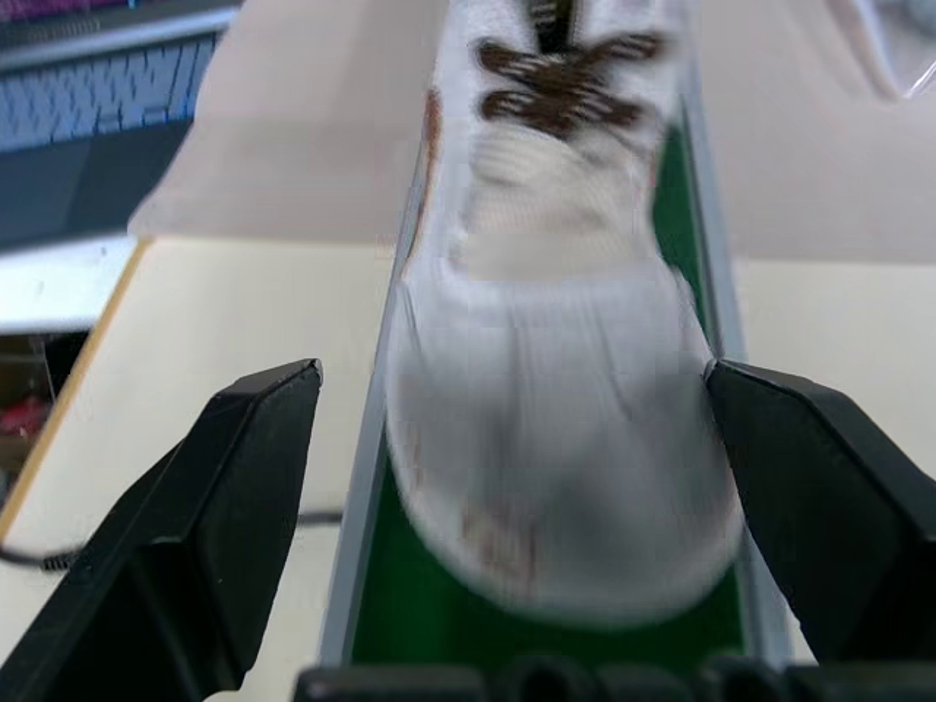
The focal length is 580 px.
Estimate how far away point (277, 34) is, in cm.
35.2
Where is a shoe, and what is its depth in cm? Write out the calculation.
Location: (563, 366)
Opposite edges: (393, 332), (690, 293)
Size in pixels = sqrt((690 - 393)^2 + (332 - 293)^2) = 300 px
Actual size ≈ 5.8 cm
Depth = focal length * actual size / size in pixels = 580 * 5.8 / 300 = 11.2 cm
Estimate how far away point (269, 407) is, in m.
0.081
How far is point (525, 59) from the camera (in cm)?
12.4
